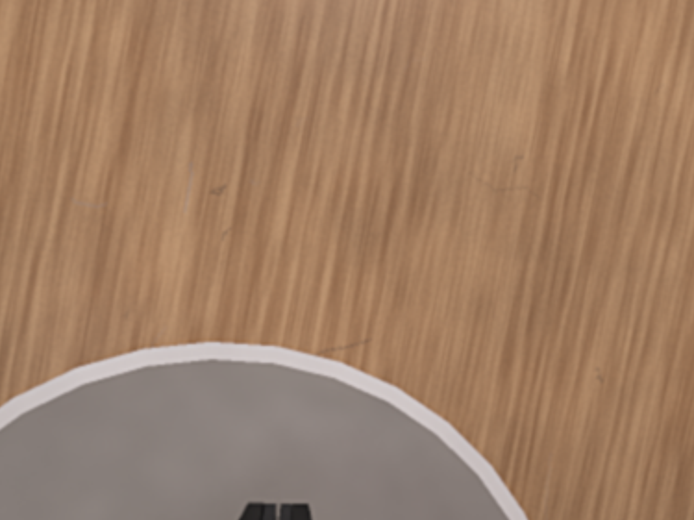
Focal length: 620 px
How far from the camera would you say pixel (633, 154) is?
16.4 centimetres
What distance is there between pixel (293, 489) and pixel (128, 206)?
7.6 centimetres
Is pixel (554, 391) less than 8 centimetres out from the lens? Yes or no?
No
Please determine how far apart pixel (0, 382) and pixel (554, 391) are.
13.3 centimetres
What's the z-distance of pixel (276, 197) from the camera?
14.8 centimetres
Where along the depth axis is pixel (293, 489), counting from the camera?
14.1 centimetres
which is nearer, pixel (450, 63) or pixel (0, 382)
Pixel (0, 382)
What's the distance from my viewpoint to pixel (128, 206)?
14.2 centimetres
